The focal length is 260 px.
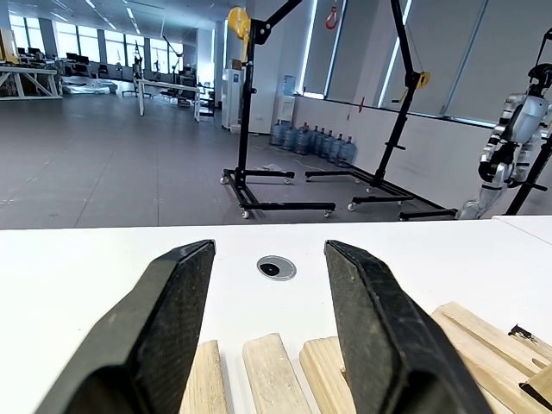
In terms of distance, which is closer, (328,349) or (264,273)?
(328,349)

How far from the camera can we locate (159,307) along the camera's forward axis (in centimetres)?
6.1

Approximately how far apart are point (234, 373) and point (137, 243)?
0.24m

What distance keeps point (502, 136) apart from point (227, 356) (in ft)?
6.39

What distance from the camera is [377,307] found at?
0.06m

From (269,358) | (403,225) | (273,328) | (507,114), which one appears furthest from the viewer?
(507,114)

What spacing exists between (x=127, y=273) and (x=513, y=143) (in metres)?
2.01

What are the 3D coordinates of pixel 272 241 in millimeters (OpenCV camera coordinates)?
(-6, 26, 435)

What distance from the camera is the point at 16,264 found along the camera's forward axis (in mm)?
302

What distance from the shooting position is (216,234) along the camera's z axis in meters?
0.43

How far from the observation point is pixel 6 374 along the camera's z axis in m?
0.20

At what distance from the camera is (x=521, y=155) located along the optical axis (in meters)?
1.53

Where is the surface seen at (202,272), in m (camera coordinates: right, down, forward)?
(-0.025, 0.016, 0.089)

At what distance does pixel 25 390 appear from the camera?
0.632ft

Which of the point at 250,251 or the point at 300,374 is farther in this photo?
the point at 250,251

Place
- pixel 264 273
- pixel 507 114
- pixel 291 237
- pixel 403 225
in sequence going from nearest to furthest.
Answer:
pixel 264 273
pixel 291 237
pixel 403 225
pixel 507 114

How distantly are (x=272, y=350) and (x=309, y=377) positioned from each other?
1.51 inches

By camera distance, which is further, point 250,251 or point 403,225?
point 403,225

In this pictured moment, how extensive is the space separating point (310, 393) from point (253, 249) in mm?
221

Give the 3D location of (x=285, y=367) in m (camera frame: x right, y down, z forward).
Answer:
(0.007, 0.118, 0.216)

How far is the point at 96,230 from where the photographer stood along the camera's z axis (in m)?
0.38

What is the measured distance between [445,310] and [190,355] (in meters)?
0.35

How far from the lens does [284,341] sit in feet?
0.88
